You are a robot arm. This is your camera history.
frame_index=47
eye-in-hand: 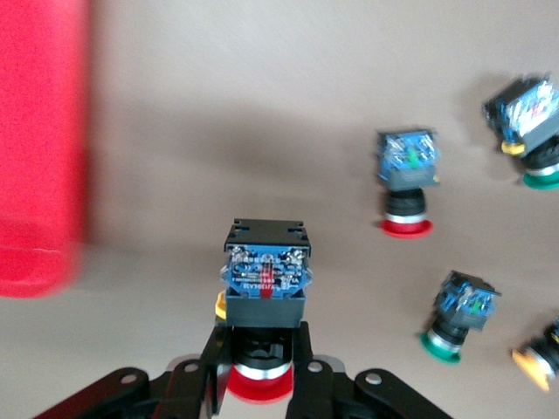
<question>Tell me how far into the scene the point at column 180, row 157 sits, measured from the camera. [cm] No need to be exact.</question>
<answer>~25 centimetres</answer>
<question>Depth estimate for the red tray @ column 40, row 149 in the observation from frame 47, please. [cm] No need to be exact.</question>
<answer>~23 centimetres</answer>
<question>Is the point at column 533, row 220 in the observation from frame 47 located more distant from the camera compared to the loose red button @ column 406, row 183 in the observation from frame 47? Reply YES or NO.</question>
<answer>YES</answer>
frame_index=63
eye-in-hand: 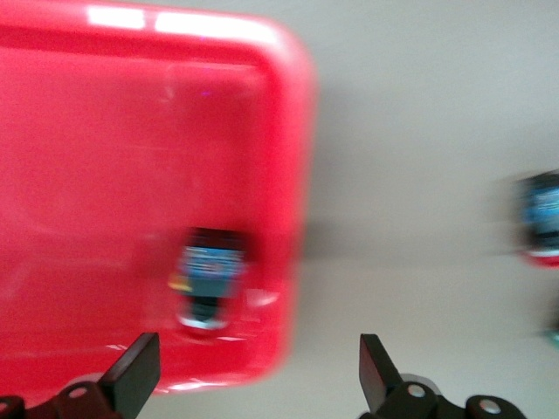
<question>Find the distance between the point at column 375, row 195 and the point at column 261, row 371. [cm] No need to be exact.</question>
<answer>~17 centimetres</answer>
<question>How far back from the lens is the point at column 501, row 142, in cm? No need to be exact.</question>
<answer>~26 centimetres</answer>
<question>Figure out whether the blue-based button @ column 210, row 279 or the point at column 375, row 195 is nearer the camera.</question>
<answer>The blue-based button @ column 210, row 279</answer>
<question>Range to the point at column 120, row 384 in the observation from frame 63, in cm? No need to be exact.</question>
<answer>~11 centimetres</answer>
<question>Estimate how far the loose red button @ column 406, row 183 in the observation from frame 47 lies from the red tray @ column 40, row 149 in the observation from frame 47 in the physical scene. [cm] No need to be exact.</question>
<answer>~26 centimetres</answer>
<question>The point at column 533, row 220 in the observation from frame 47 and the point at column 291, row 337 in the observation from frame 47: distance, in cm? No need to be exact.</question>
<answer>~26 centimetres</answer>
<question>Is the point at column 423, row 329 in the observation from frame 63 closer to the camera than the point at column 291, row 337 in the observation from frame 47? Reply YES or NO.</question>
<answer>NO</answer>
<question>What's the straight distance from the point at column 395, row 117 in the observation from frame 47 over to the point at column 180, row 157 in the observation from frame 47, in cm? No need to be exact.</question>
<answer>~16 centimetres</answer>
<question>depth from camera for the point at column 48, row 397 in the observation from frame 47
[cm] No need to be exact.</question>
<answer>~32 centimetres</answer>
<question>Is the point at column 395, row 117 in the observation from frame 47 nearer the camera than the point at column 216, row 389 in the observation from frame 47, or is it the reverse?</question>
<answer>The point at column 216, row 389 in the observation from frame 47</answer>
